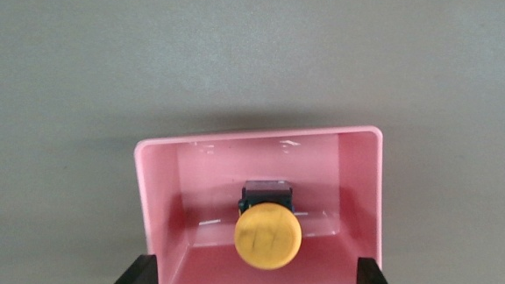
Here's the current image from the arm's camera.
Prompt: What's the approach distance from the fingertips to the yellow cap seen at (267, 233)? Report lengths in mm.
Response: I'd say 30 millimetres.

